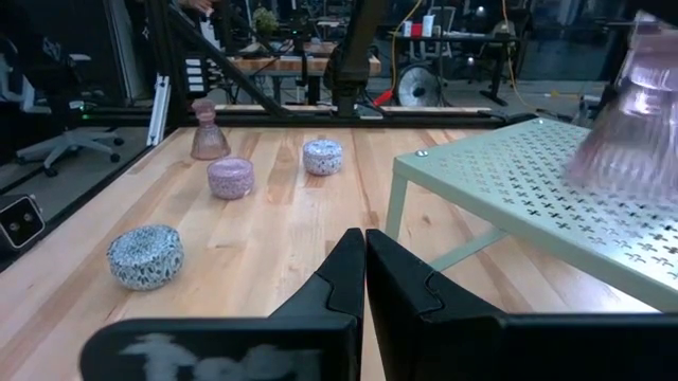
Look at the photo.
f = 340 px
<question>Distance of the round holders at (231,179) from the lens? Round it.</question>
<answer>18 inches</answer>
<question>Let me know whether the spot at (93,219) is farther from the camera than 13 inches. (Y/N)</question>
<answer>Y</answer>
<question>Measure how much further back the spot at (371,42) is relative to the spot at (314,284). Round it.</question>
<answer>23 inches</answer>
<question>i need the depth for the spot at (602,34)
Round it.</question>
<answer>166 inches</answer>
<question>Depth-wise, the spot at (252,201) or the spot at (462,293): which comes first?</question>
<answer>The spot at (462,293)</answer>
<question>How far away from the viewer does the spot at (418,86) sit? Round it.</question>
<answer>136 inches</answer>
